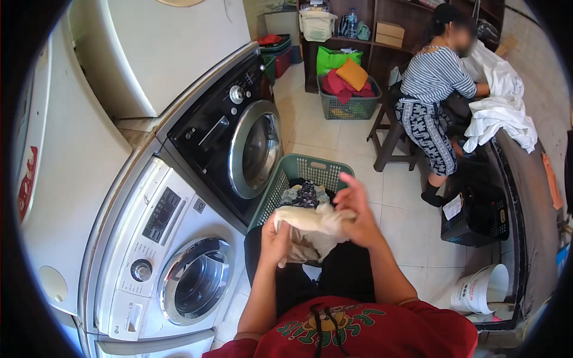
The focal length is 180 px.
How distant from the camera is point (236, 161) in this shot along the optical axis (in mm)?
678

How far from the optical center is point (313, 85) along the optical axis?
6.308ft

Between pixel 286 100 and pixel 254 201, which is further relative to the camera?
pixel 286 100

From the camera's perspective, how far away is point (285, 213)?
34.1 centimetres

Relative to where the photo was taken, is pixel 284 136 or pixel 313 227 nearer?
pixel 313 227

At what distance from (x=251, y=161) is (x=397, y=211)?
1.013 m

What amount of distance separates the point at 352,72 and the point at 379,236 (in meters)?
1.437

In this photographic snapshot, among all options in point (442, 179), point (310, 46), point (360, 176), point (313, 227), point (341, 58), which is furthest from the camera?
point (310, 46)

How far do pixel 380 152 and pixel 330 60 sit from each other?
1.046m

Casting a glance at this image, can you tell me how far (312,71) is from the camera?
196.8 centimetres

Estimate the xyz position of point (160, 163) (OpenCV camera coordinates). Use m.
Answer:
(-0.352, -0.019, 0.377)

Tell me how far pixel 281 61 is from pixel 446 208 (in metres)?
2.422

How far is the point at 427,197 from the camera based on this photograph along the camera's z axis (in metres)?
1.043

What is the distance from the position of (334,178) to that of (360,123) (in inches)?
32.23

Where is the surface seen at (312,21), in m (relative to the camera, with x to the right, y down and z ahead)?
(0.125, -1.313, 1.212)

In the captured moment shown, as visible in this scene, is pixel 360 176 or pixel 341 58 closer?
pixel 360 176

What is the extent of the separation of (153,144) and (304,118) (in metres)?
1.525

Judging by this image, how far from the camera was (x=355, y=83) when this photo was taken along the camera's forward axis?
53.48 inches

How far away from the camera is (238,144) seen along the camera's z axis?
668 millimetres

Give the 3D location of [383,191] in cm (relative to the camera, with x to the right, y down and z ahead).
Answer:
(60.9, 14.4, 121.2)

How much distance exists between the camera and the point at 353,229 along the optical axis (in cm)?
28.3

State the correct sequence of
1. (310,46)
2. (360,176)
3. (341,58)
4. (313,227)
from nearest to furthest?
1. (313,227)
2. (360,176)
3. (341,58)
4. (310,46)

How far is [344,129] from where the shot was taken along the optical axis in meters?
1.605
